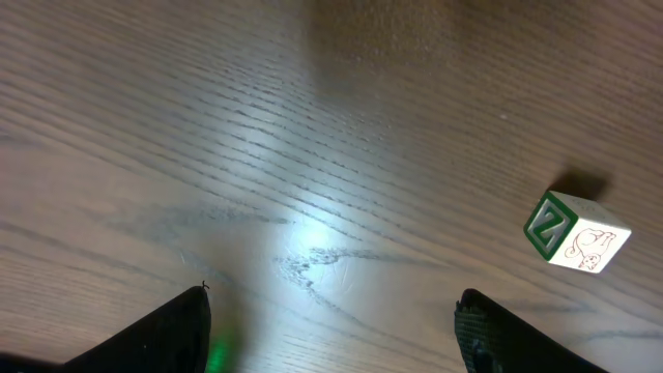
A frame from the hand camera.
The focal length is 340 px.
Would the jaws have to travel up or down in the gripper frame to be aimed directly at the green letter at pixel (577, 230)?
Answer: down
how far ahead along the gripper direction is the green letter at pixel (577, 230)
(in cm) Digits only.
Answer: 6.9
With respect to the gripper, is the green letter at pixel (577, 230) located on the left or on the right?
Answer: right
